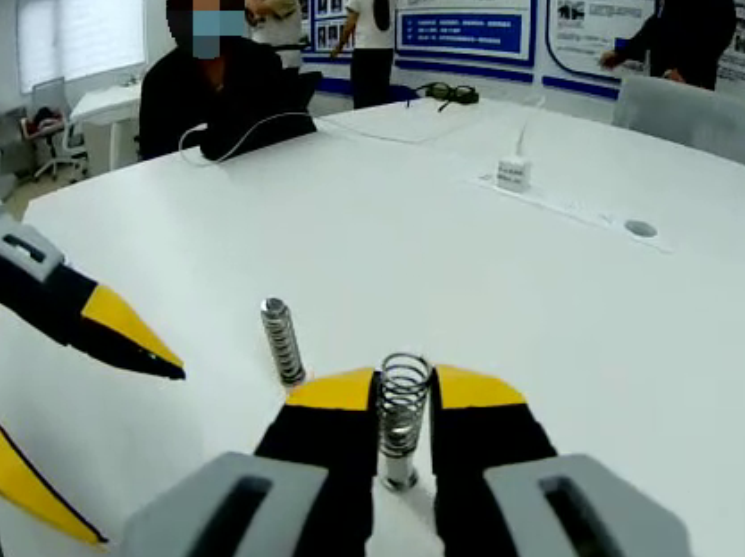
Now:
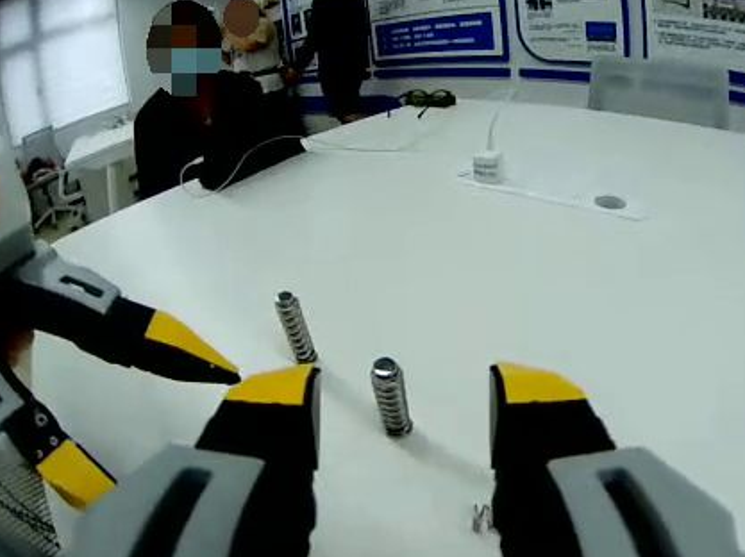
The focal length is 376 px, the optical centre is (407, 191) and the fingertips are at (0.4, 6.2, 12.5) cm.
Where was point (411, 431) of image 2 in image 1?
[415, 484]
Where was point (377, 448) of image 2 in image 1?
[381, 499]
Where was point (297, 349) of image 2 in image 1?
[283, 363]
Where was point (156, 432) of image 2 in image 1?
[115, 425]
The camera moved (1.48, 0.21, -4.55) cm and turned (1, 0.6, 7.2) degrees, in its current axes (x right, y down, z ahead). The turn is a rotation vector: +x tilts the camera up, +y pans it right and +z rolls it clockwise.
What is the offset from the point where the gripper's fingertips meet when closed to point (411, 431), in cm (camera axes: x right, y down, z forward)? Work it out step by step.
In image 1: (415, 484)
Lens distortion: too large to triangulate
Depth by eye ~ 18.1 cm
Right of the camera ~ 0.3 cm
Down from the camera ~ 13.5 cm
From the fingertips = (right, down, depth) - fingertips = (0.3, 13.5, 18.1) - (0.4, 6.2, 12.5) = (-0.1, 7.3, 5.6) cm
Between the fingers? no
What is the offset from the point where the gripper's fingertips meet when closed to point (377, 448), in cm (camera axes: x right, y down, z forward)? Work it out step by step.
In image 1: (381, 499)
Lens distortion: too large to triangulate
Depth by eye ~ 17.1 cm
Right of the camera ~ -1.6 cm
Down from the camera ~ 14.1 cm
From the fingertips = (right, down, depth) - fingertips = (-1.6, 14.1, 17.1) - (0.4, 6.2, 12.5) = (-2.0, 7.9, 4.6) cm
Between the fingers? no
